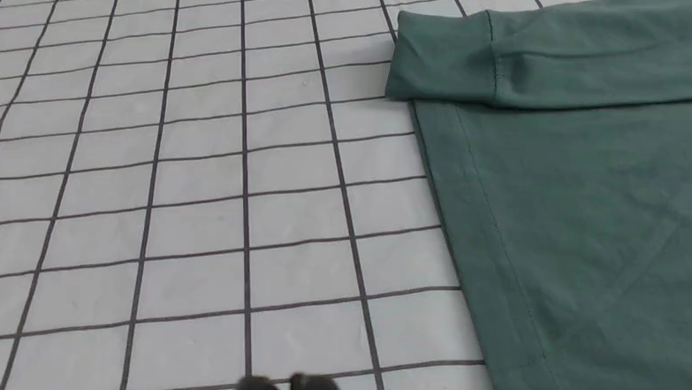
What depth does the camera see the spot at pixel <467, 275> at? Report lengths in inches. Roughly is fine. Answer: Close to 13in.
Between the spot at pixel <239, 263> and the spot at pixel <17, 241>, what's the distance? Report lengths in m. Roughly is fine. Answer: Estimated: 0.11m.
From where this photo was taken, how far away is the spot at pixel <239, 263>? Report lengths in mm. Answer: That's 342mm.
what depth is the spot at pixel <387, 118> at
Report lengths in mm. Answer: 433mm or so.
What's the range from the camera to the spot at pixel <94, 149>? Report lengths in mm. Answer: Around 425mm.
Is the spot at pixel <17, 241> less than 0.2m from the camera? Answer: No
